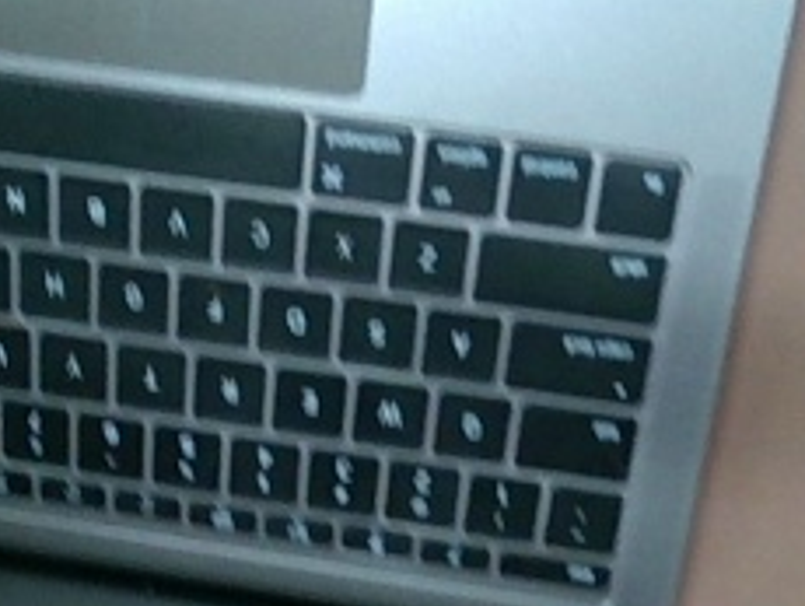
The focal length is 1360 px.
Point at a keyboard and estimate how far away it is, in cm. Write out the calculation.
Location: (250, 324)
Edges: (26, 508), (88, 88)
Size in the image = sqrt((88 - 26)^2 + (508 - 88)^2) = 425 px
Real size ≈ 10.3 cm
Depth = focal length * real size / size in the image = 1360 * 10.3 / 425 = 33.0 cm
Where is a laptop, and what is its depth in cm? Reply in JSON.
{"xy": [110, 148], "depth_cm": 30.0}
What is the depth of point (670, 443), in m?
0.307
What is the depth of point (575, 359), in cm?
30.3
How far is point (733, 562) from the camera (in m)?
0.324
